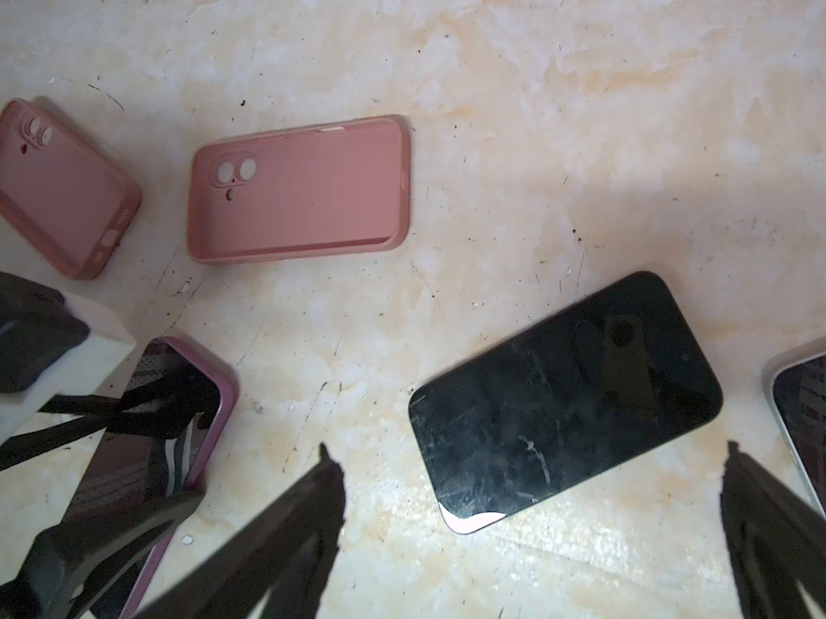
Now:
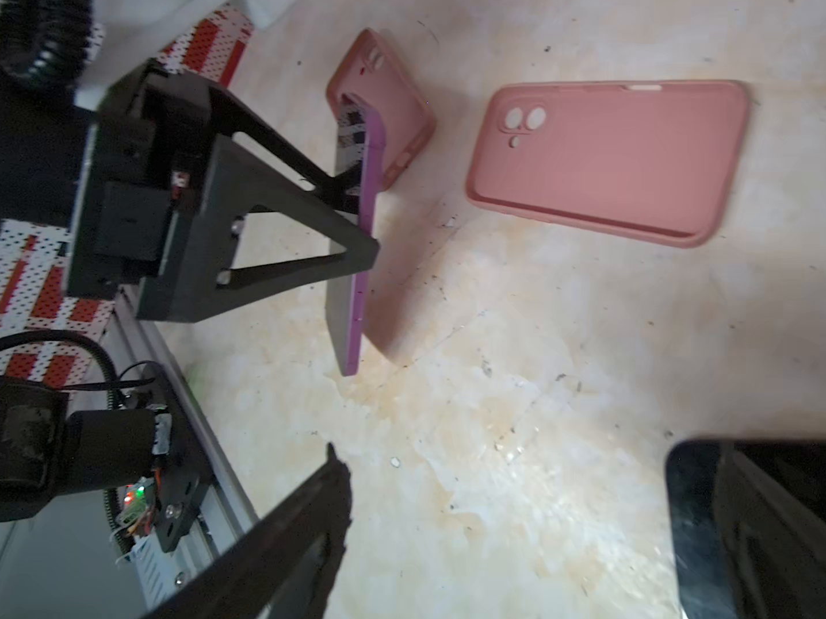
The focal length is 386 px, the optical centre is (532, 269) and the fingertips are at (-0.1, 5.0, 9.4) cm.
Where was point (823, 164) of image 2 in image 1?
[461, 167]
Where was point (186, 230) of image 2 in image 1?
out of view
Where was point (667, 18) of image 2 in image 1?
[338, 69]
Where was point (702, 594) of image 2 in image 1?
[449, 487]
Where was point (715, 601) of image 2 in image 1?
[458, 488]
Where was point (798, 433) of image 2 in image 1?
[482, 350]
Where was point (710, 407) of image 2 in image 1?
[432, 358]
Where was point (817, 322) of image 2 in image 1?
[478, 274]
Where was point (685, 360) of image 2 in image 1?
[409, 332]
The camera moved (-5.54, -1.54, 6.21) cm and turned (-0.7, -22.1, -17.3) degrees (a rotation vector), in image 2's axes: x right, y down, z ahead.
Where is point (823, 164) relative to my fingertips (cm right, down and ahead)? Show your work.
Match in image 1: (461, 167)
Lens distortion: small
With the camera's turn undone = (461, 167) rotated by (0.7, 22.1, 17.3) degrees = (645, 166)
Shift in x = 645 − 823 = -178 px
Pixels from centre = 645 − 532 = 113 px
Depth = (focal length × move right − pixels from centre × move ahead) ÷ shift = (386 × (-5.54) − 113 × 6.21) ÷ (-178) = (-2138.44 − 701.73) ÷ (-178) = -2840.17 ÷ (-178) = 16.0 cm
Right of the camera ≈ 12.1 cm
Down from the camera ≈ -4.1 cm
Offset = (right, down, depth) − fingertips = (12.1, -4.1, 16.0) − (-0.1, 5.0, 9.4) = (12.2, -9.1, 6.6) cm
Between the fingers? no
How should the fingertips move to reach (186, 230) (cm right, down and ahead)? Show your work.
Match in image 1: out of view, so can't triangulate
Depth by eye ≈ 13.3 cm
Right of the camera = (x − centre x) × depth ÷ focal length = (186 − 532) × 13.3 ÷ 386 = -11.9 cm
Down from the camera = (y − centre y) × depth ÷ focal length = (230 − 269) × 13.3 ÷ 386 = -1.3 cm
Offset = (right, down, depth) − fingertips = (-11.9, -1.3, 13.3) − (-0.1, 5.0, 9.4) = (-11.8, -6.3, 3.9) cm
Between the fingers? no
